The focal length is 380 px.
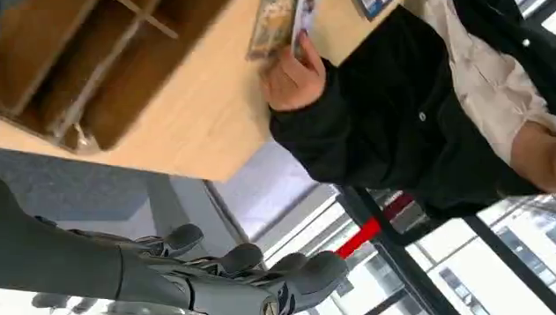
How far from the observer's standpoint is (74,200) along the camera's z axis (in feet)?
5.346

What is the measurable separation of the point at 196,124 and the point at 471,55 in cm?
49.3

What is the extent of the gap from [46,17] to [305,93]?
36.7 cm

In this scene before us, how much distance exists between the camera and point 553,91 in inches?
27.83

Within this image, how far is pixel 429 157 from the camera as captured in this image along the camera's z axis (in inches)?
27.73

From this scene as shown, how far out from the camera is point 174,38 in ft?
0.773

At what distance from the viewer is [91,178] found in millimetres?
1599

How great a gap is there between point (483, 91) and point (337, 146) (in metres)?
0.270

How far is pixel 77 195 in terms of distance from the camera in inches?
63.64

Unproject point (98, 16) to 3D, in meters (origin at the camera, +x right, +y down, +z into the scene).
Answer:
(-0.113, -0.088, 0.230)

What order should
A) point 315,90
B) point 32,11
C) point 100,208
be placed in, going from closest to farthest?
point 32,11 < point 315,90 < point 100,208

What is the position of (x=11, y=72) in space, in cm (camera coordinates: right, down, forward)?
(-17.0, -5.4, 22.9)

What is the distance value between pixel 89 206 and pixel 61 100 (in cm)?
168.3

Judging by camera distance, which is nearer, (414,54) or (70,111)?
(70,111)

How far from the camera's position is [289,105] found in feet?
1.817

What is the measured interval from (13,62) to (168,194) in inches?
47.93

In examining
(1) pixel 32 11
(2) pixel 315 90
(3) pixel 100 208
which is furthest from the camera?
(3) pixel 100 208

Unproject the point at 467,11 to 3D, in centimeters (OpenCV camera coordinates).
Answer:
(34.5, -26.7, 73.9)

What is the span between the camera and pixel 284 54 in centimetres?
51.4

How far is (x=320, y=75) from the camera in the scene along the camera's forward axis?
536 mm

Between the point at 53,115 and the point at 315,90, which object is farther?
the point at 315,90

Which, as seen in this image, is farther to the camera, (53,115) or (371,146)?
(371,146)

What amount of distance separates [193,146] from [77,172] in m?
1.211
